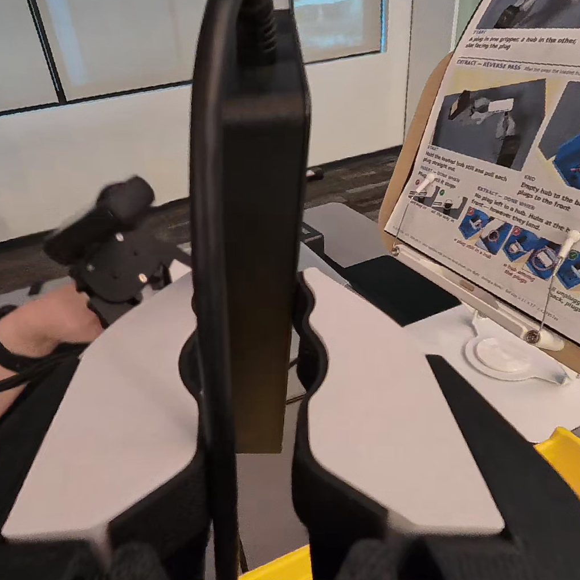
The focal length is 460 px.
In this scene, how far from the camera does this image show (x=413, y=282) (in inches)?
29.81

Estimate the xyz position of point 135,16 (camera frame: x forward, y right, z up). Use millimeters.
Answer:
(2650, -911, 1579)

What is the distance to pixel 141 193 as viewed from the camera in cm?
32.1

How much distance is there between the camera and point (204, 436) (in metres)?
0.078

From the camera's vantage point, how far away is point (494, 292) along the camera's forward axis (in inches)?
17.77

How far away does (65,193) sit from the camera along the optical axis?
2.785m

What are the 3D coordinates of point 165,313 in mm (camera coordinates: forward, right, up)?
(106, -30, -6)

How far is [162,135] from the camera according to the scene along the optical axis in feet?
9.567

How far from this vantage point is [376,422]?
0.080 metres

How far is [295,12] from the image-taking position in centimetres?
307.4

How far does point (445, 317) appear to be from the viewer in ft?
2.190
